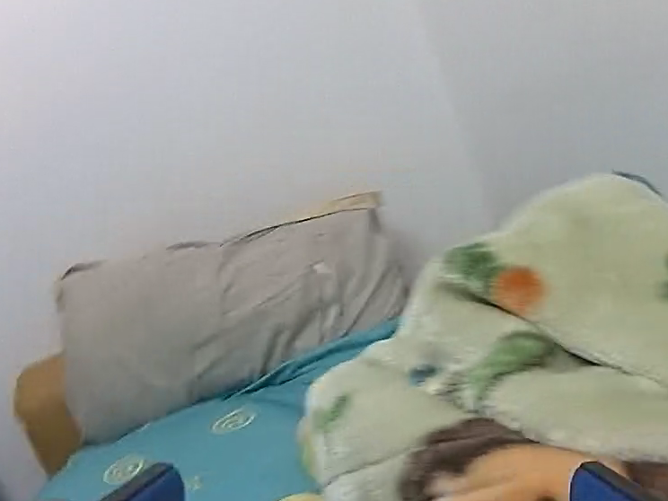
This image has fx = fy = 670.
- Estimate depth: the grey pillow at <180, 325>.
- 115.7 cm
- What would a ruler say the grey pillow at <180, 325> is, lengthwise?
- 65.7 cm
- From the camera, how far is the thick green cartoon blanket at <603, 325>?
- 34.8 cm
